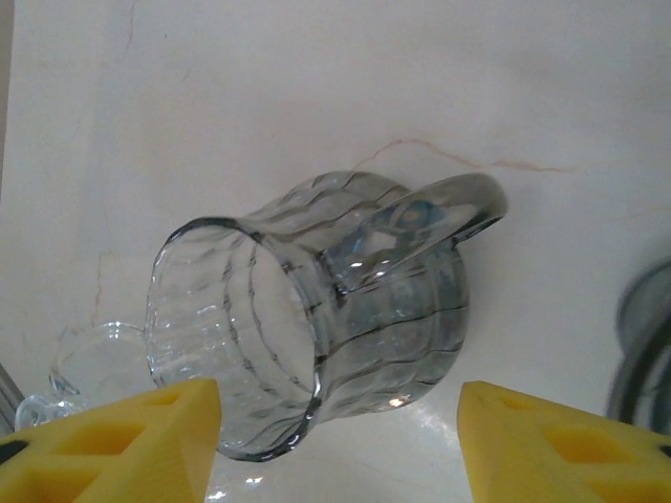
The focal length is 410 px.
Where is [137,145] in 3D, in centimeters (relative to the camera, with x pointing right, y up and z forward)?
(-14.0, 7.6, 29.2)

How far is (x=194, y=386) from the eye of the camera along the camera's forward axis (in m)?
0.084

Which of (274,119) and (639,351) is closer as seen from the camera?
(639,351)

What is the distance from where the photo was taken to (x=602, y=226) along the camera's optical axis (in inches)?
5.83

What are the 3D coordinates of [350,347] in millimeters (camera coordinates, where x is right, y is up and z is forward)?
(5, -28, 119)

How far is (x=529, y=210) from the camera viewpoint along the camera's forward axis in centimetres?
16.1

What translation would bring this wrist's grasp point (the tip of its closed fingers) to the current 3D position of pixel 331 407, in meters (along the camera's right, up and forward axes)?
(-0.002, -0.013, 0.029)

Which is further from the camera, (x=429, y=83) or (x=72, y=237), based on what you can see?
(x=72, y=237)

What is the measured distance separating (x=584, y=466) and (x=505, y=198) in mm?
121

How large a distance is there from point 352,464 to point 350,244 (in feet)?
0.521

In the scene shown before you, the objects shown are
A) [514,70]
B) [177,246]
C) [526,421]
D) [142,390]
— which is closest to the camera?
[526,421]

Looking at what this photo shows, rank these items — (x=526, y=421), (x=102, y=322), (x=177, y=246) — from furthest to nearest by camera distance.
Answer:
(x=102, y=322)
(x=177, y=246)
(x=526, y=421)

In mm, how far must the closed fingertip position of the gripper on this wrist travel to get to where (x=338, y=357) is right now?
21

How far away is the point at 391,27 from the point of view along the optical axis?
0.597 ft

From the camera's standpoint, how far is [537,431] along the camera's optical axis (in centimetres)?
6.8

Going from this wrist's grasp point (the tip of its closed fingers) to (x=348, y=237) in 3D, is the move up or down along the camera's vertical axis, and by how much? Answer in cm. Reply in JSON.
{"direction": "up", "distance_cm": 3.8}

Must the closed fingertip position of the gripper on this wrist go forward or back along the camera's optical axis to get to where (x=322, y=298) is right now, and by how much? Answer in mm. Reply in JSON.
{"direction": "forward", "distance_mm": 18}

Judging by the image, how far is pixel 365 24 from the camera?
189 mm

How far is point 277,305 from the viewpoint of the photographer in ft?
0.712

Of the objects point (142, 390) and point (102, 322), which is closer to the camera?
point (142, 390)

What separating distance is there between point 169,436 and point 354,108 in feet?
0.547

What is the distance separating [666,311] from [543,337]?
0.042 metres

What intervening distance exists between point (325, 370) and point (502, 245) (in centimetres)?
9.8

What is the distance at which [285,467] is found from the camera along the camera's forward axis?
0.820 feet

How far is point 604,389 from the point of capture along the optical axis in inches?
6.05

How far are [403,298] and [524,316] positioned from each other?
64mm

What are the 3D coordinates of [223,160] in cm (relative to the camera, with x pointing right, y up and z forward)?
(-6.6, 5.5, 24.8)
